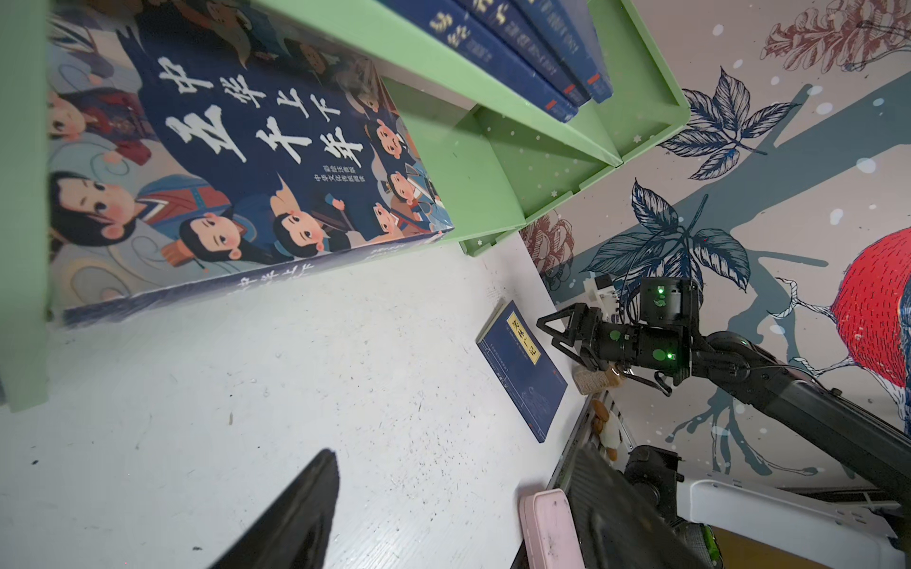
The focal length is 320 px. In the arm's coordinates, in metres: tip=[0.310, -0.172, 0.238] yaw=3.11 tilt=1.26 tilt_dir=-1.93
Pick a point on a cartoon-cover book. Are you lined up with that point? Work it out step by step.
Cartoon-cover book: at (235, 167)
Going straight down, the gripper lands at: (222, 512)
Offset right in the picture: about -0.084 m (as if seen from straight overhead; perspective puts the point's pixel right of the landing spot)
Offset up in the picture: about 0.125 m
Picture right, in the arm's axes = (cos(yaw), sin(yaw)) = (cos(3.11), sin(3.11)) = (-1.000, 0.032)
Picture up, in the arm's axes = (-sin(yaw), cos(yaw)) = (-0.032, -1.000)
Move = offset right * picture right + offset up * picture up = -0.084 * (-1.000, 0.032) + 0.125 * (-0.032, -1.000) = (0.080, -0.128) m
Target = tip + move = (0.310, -0.172) + (0.080, -0.128) = (0.390, -0.300) m
Distance to move = sqrt(0.080^2 + (-0.128)^2) = 0.151 m
Lined up (within 0.02 m)? 0.151 >= 0.02, so no
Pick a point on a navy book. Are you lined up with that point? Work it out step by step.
Navy book: at (526, 40)
Going straight down, the gripper lands at: (222, 512)
Offset right in the picture: about -0.031 m (as if seen from straight overhead; perspective puts the point's pixel right of the landing spot)
Offset up in the picture: about 0.097 m
Picture right, in the arm's axes = (cos(yaw), sin(yaw)) = (cos(3.11), sin(3.11)) = (-1.000, 0.032)
Picture up, in the arm's axes = (-sin(yaw), cos(yaw)) = (-0.032, -1.000)
Move = offset right * picture right + offset up * picture up = -0.031 * (-1.000, 0.032) + 0.097 * (-0.032, -1.000) = (0.028, -0.098) m
Target = tip + move = (0.310, -0.172) + (0.028, -0.098) = (0.338, -0.270) m
Distance to move = sqrt(0.028^2 + (-0.098)^2) = 0.102 m
Lined up (within 0.02 m)? 0.102 >= 0.02, so no
